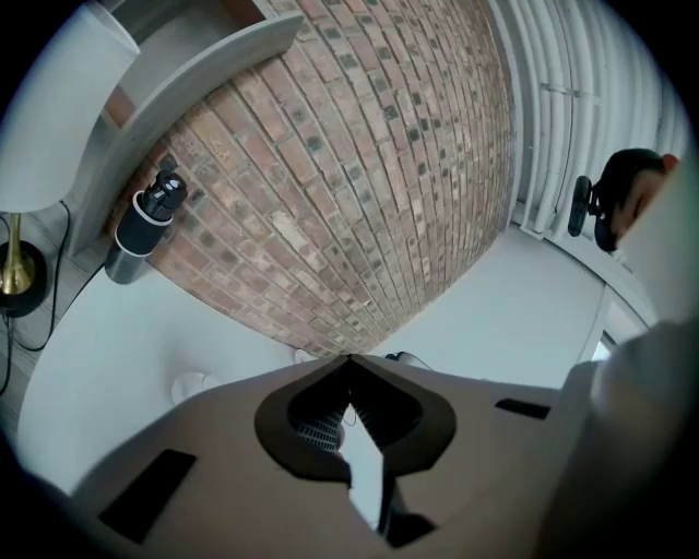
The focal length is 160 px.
Of the spot at pixel (x=356, y=173) and the spot at pixel (x=473, y=173), the more distant from the viewpoint is the spot at pixel (x=473, y=173).
Of the spot at pixel (x=265, y=168) and the spot at pixel (x=436, y=239), the one farther from the camera is the spot at pixel (x=436, y=239).
The spot at pixel (x=443, y=189) appears at a camera distance of 56 centimetres.
Judging by eye, the spot at pixel (x=374, y=201) is 47 centimetres from the camera.
The spot at pixel (x=436, y=239) lies at a distance from the spot at pixel (x=374, y=201) of about 42 centimetres.
The distance from the spot at pixel (x=443, y=189) to the spot at pixel (x=356, y=173) is 40 centimetres.
The distance separating the spot at pixel (x=473, y=173) and the spot at pixel (x=265, y=168) is roughly 84 centimetres.
